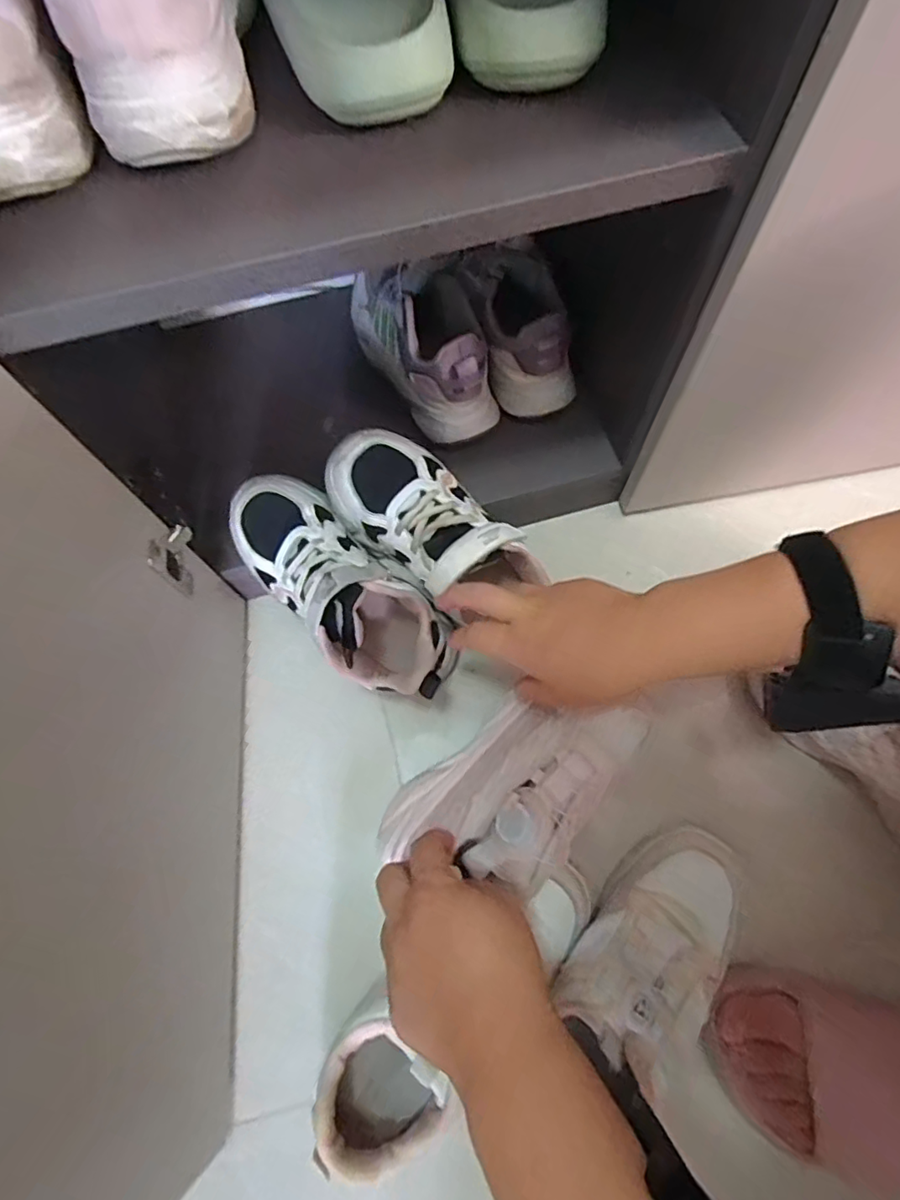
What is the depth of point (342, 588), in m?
0.419
